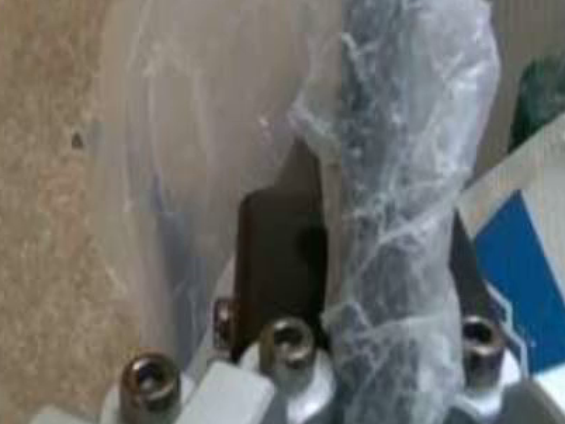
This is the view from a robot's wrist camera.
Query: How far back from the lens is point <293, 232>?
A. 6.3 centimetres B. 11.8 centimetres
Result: B
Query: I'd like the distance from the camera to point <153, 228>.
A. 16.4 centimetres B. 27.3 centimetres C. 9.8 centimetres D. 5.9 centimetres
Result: A
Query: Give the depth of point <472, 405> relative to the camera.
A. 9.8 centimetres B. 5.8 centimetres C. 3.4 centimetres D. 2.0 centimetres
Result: A
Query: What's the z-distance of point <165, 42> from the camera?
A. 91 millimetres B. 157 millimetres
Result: B
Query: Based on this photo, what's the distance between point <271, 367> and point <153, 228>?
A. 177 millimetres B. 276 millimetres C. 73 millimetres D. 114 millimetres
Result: C
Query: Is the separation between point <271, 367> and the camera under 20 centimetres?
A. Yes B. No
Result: A
